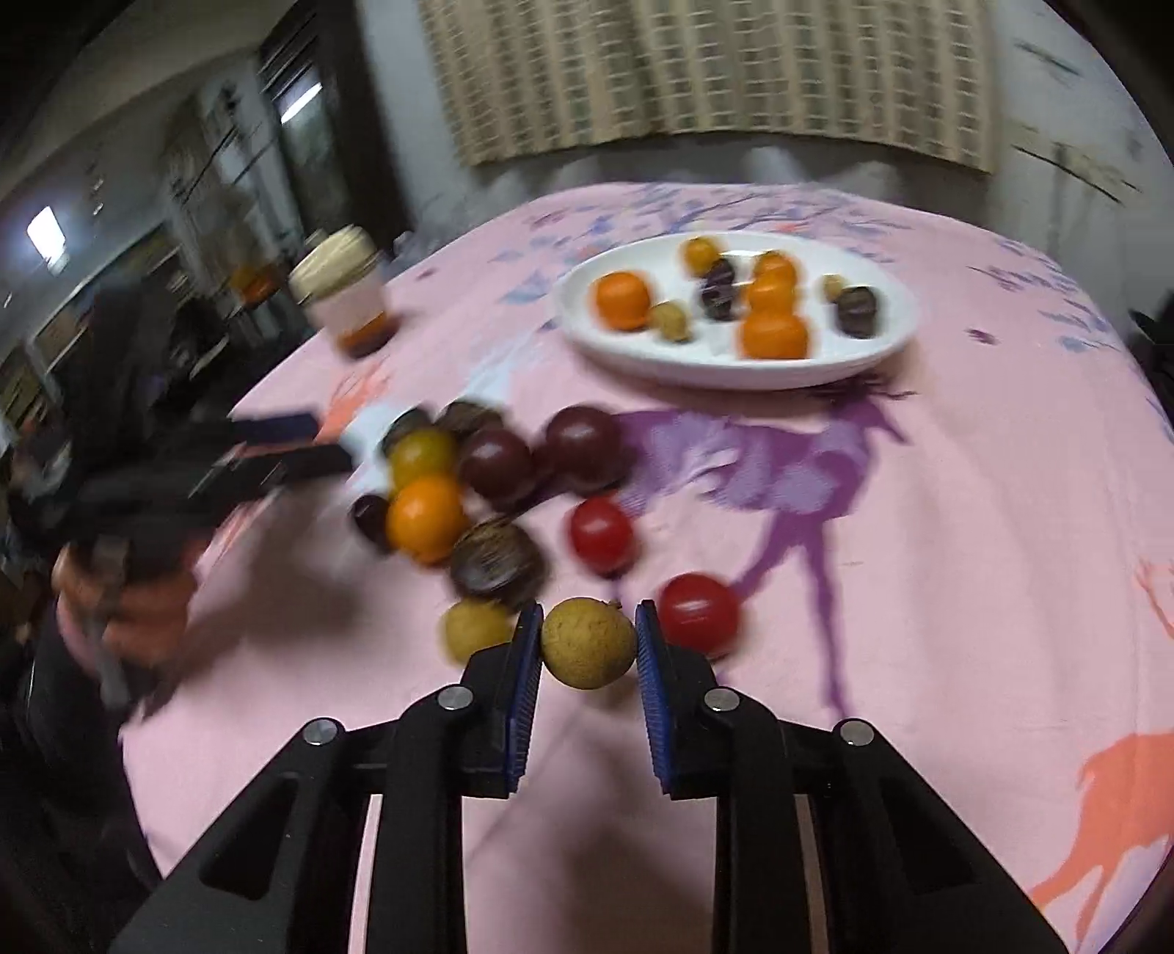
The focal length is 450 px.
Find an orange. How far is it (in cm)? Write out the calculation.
Position in the image: (426, 518)
Edges: (402, 553), (454, 478)
Size in the image = sqrt((454 - 402)^2 + (553 - 478)^2) = 91 px
Actual size: about 4.1 cm
Distance from the camera = focal length * actual size / size in the image = 450 * 4.1 / 91 = 20.3 cm
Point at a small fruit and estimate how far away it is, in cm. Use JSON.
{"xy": [371, 518], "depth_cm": 19.8}
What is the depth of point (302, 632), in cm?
18.8
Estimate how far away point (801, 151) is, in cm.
72.5
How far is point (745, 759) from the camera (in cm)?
6.2
